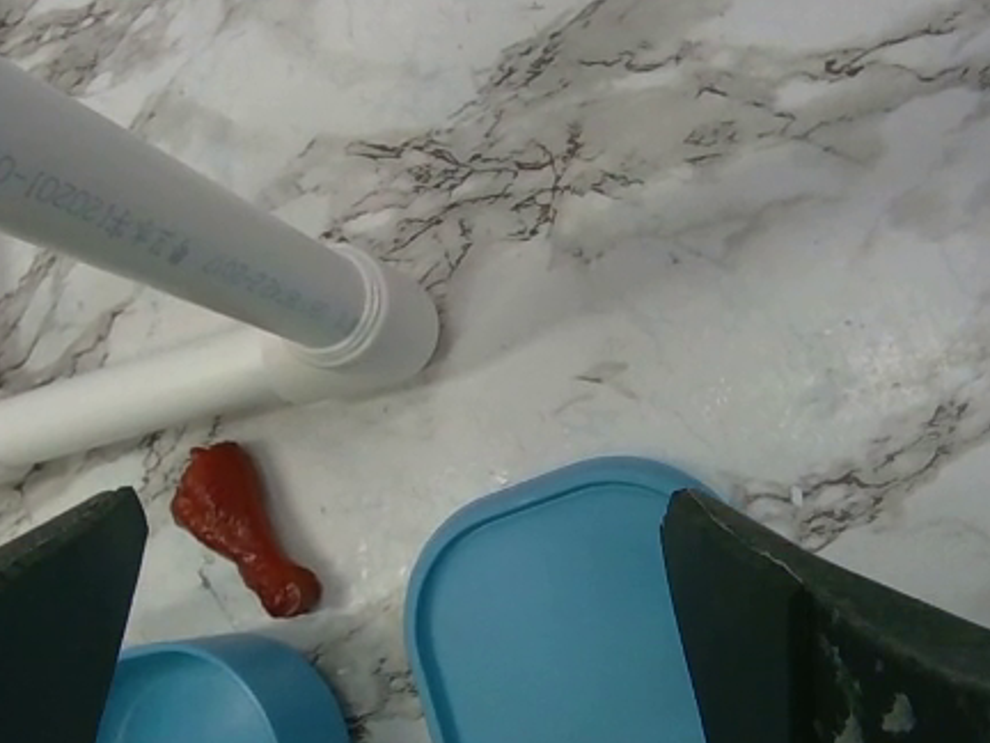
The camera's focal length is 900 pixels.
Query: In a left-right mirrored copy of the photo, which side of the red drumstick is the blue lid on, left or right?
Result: Left.
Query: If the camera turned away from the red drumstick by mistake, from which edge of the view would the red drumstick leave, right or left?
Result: Left.
